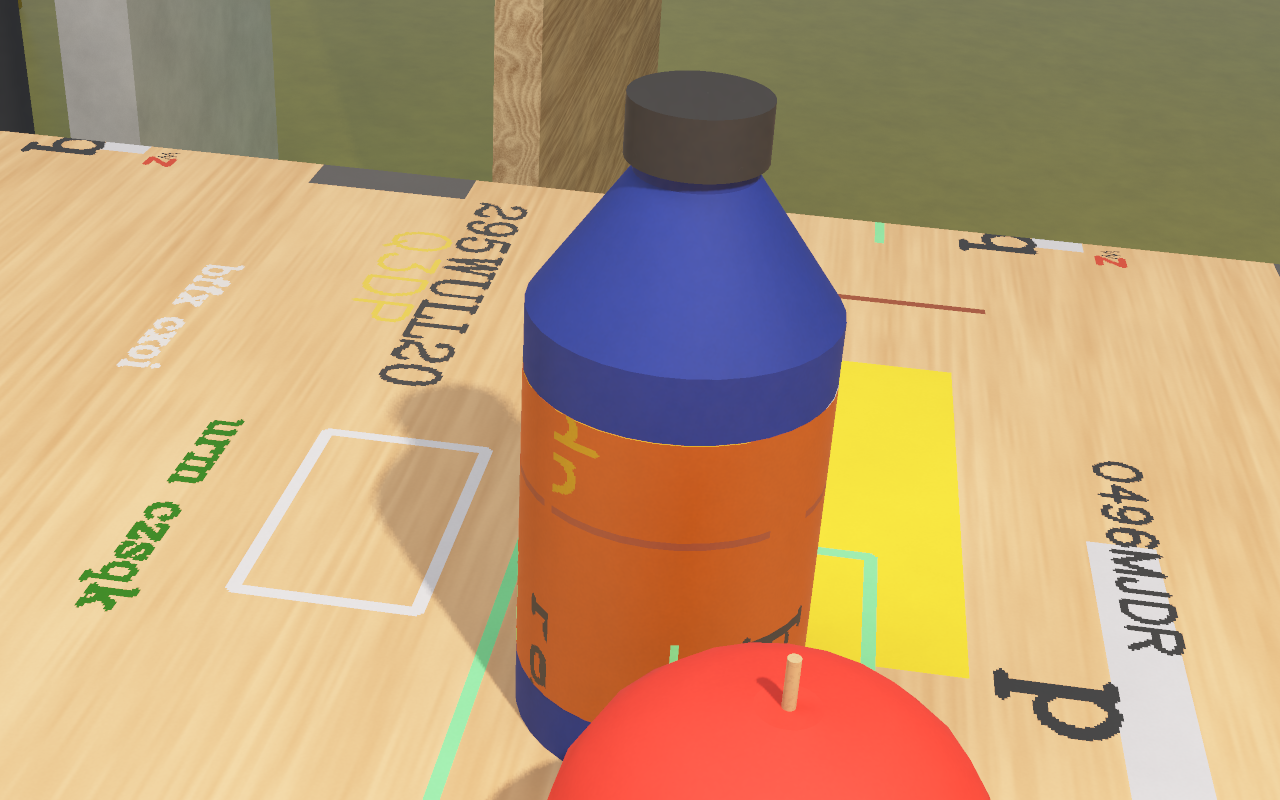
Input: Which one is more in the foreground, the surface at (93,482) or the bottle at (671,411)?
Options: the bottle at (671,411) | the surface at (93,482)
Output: the bottle at (671,411)
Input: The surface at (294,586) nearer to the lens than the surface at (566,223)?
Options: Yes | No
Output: Yes
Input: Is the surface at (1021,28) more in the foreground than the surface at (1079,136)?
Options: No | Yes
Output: No
